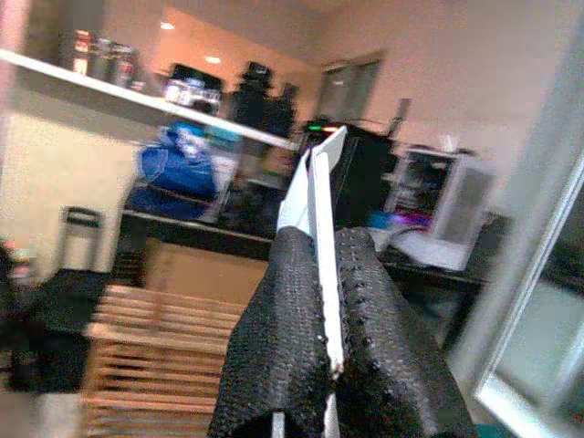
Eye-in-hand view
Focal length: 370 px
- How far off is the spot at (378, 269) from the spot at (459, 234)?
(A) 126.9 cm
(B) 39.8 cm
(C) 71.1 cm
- (A)
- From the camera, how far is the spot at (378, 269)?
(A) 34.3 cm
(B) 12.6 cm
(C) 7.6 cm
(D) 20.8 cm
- (C)
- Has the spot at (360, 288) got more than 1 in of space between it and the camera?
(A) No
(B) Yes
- (B)
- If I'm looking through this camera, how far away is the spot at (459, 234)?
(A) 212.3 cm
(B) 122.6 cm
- (B)
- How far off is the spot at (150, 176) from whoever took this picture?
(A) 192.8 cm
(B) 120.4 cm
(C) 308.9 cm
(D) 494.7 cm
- (B)
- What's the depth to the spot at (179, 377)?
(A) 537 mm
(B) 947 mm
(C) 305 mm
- (B)
